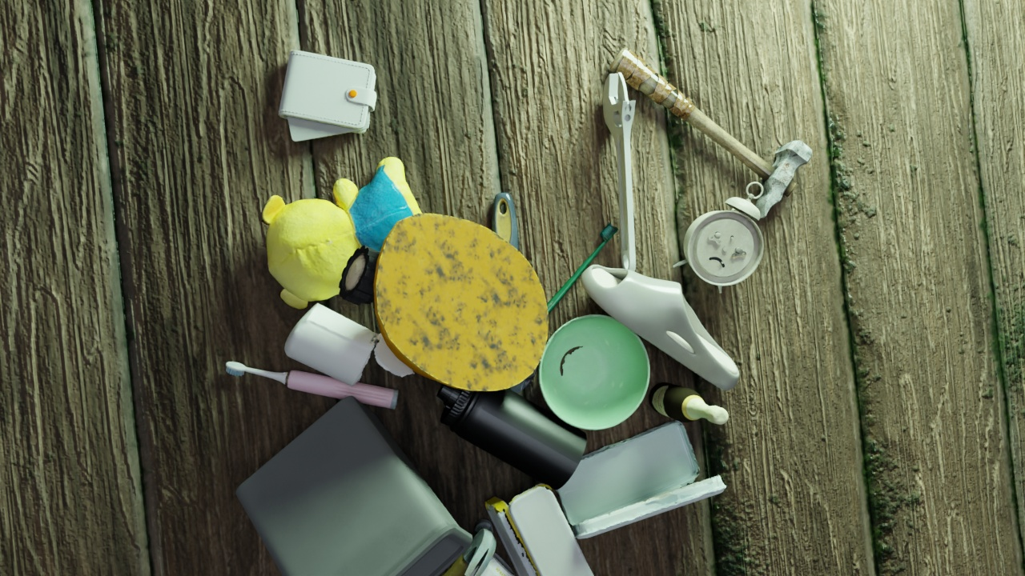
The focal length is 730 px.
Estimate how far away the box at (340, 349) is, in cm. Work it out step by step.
Edges: (300, 318), (412, 374)
Real size across the view: about 15.9 cm
Apparent size = sqrt((412 - 300)^2 + (374 - 318)^2) = 125 px
Distance = focal length * real size / apparent size = 730 * 15.9 / 125 = 92.9 cm
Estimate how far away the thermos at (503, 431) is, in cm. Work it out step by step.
Edges: (440, 386), (577, 466)
Real size across the view: about 20.8 cm
Apparent size = sqrt((577 - 440)^2 + (466 - 386)^2) = 159 px
Distance = focal length * real size / apparent size = 730 * 20.8 / 159 = 95.5 cm
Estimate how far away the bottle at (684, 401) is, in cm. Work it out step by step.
Edges: (649, 395), (729, 416)
Real size across the view: about 10.8 cm
Apparent size = sqrt((729 - 649)^2 + (416 - 395)^2) = 83 px
Distance = focal length * real size / apparent size = 730 * 10.8 / 83 = 95.0 cm
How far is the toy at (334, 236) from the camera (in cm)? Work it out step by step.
Edges: (267, 263), (418, 205)
Real size across the view: about 20.8 cm
Apparent size = sqrt((418 - 267)^2 + (263 - 205)^2) = 162 px
Distance = focal length * real size / apparent size = 730 * 20.8 / 162 = 93.7 cm
